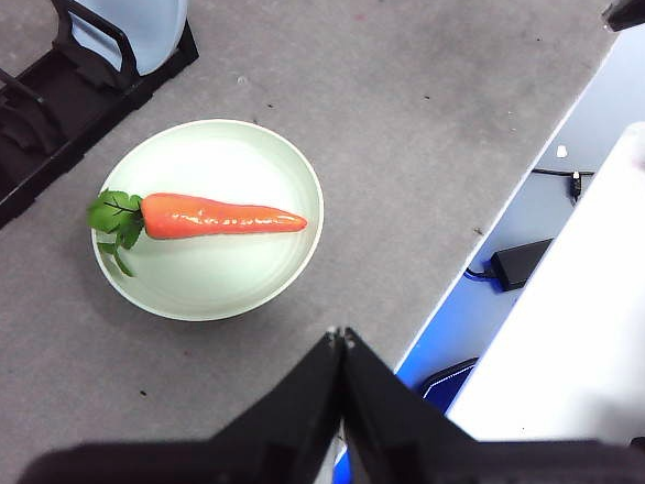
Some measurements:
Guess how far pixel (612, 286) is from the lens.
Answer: 42.3 cm or so.
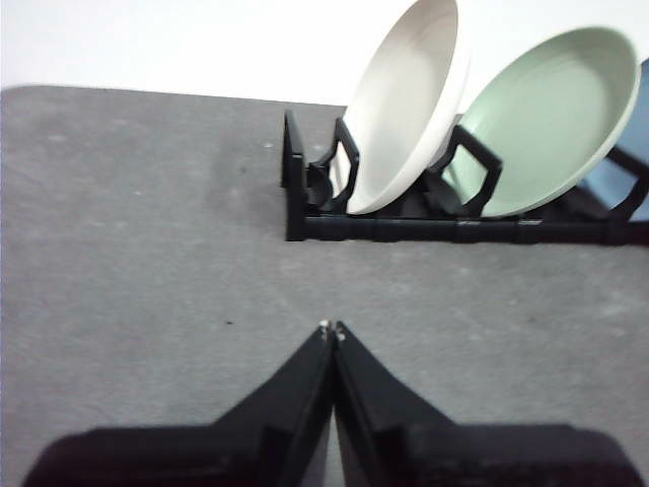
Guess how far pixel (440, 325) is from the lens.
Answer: 32.4 cm or so.
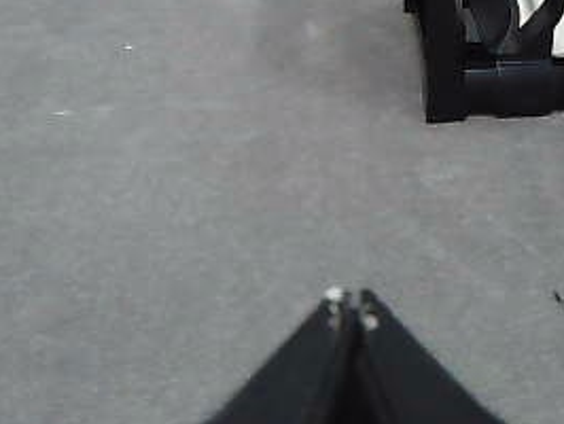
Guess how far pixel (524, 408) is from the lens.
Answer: 27.0 cm or so.
